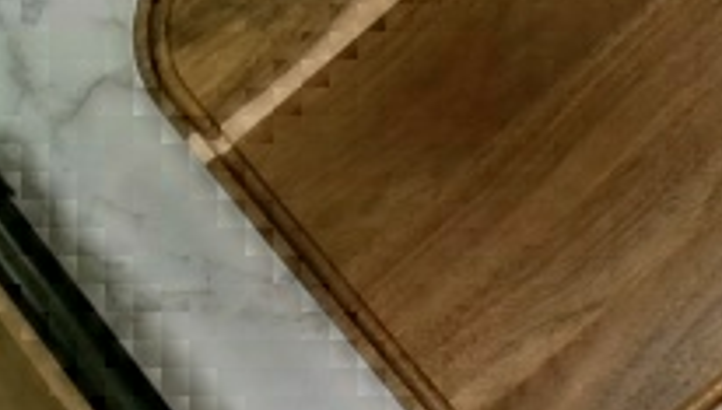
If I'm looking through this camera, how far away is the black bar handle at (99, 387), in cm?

39.8 centimeters.

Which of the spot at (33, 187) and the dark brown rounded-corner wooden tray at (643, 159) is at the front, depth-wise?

The dark brown rounded-corner wooden tray at (643, 159).

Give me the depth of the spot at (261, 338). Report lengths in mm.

486 millimeters.

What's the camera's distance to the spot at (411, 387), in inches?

17.8 inches.

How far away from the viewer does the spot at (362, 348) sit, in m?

0.457 meters.

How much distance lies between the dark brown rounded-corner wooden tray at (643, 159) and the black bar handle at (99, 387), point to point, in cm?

22.5 centimeters.

